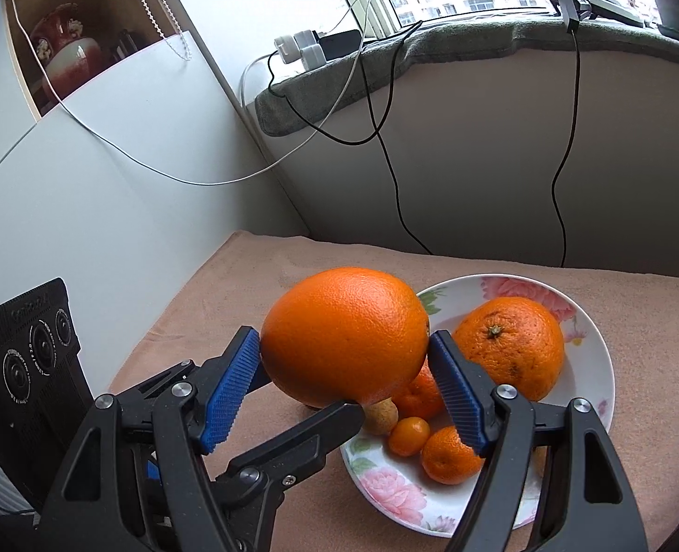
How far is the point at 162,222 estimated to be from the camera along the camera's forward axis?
0.390 metres

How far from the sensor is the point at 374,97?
307 mm

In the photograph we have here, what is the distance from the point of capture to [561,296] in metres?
0.151

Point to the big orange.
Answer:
(346, 334)

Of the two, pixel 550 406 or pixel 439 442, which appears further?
pixel 439 442

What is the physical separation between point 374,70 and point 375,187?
0.182 metres

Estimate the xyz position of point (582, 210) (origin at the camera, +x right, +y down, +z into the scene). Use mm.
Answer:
(298, -74, 250)

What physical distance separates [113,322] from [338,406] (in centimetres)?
42.7

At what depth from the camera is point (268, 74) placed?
44.6cm

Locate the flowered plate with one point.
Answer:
[593,386]

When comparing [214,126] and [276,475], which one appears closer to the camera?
[276,475]

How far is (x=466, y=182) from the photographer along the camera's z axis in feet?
1.076

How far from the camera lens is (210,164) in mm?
437

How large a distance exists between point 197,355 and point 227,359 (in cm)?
27.6

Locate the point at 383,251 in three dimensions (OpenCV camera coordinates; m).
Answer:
(0.048, -0.026, 0.309)

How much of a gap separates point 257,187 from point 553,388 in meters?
0.544

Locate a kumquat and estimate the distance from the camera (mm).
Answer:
(409, 436), 146 mm

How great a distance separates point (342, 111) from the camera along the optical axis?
1.142 feet

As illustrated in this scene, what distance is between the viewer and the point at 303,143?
17.00 inches
